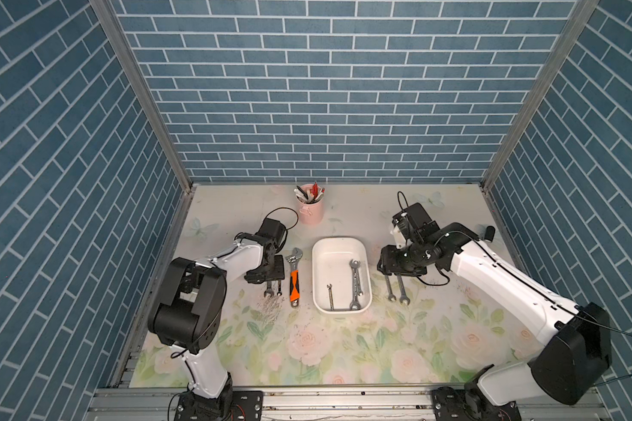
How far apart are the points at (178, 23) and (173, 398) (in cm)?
91.6
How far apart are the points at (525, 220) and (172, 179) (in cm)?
125.4
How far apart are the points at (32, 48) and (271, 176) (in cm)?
74.8
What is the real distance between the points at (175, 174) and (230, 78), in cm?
45.7
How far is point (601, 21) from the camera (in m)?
0.757
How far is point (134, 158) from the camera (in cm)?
94.1
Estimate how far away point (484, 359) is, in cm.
83.0
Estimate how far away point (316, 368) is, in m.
0.812
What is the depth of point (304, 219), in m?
1.079
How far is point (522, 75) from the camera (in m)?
0.936
